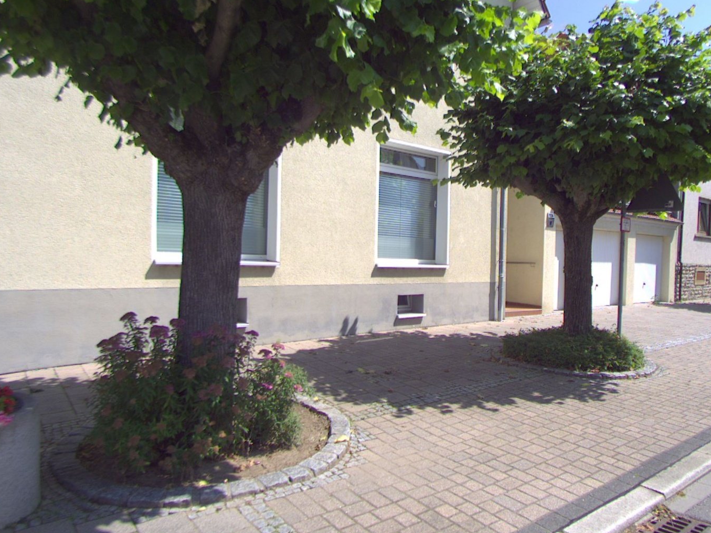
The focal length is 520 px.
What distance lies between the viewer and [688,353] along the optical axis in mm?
7993

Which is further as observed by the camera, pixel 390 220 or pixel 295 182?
pixel 390 220

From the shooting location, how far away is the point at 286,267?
8.06 metres

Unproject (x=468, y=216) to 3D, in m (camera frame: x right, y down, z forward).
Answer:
(2.31, -0.97, 10.47)

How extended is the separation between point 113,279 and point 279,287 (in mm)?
2285

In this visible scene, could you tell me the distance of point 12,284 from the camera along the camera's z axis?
6075mm

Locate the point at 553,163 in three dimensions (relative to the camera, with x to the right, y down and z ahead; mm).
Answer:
(2489, -1243, 6378)

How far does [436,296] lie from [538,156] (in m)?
4.06

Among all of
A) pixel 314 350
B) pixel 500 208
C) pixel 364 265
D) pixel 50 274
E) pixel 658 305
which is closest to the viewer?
pixel 50 274

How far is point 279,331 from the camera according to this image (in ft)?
26.3

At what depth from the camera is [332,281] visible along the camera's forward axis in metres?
8.56

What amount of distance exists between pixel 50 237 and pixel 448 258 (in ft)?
21.7

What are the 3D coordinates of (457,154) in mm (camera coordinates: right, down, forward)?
(1368, -1434, 6853)

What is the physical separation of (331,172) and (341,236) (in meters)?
1.02

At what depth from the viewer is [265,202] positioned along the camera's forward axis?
325 inches

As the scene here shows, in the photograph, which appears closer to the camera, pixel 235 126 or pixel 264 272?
pixel 235 126

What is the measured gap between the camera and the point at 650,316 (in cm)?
1205

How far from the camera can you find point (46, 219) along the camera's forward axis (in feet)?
20.5

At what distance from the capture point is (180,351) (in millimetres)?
7126

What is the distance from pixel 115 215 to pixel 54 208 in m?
0.63

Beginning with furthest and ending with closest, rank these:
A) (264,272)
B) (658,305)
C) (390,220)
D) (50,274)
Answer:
(658,305) > (390,220) > (264,272) > (50,274)

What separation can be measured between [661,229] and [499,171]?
12046 millimetres

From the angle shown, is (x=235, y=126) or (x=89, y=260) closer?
(x=235, y=126)
